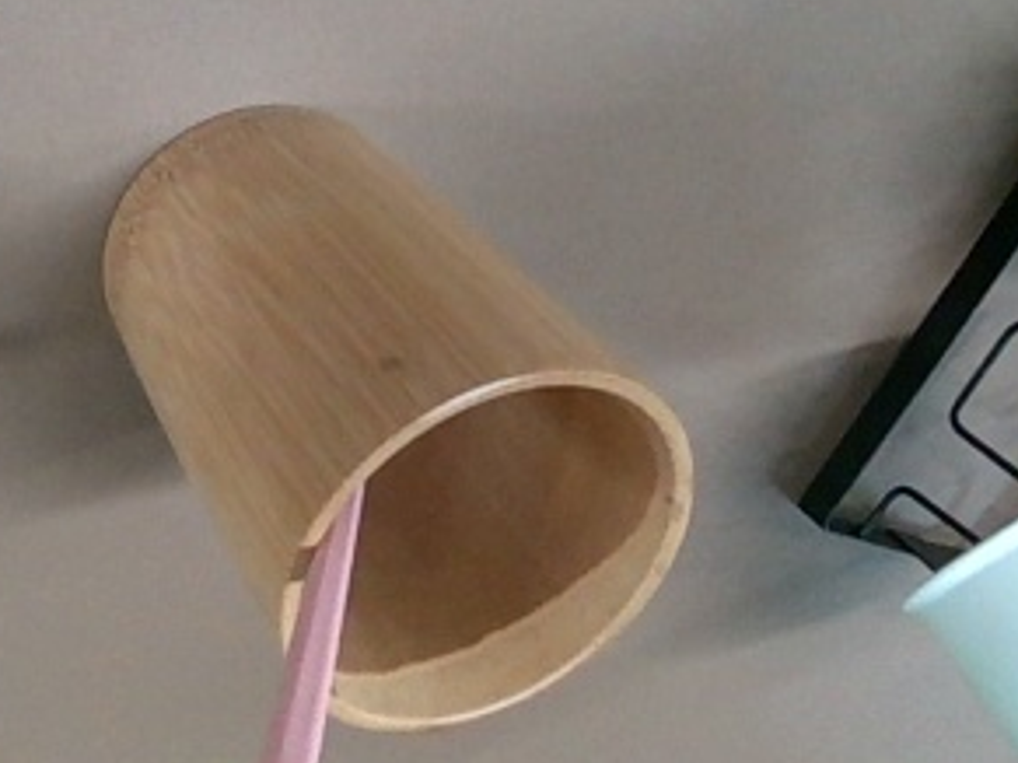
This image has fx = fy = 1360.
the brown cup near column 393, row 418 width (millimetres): 73
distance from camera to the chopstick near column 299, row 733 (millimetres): 173
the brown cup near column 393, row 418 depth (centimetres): 23
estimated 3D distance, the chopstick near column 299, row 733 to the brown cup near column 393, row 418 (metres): 0.07
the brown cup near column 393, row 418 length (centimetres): 15
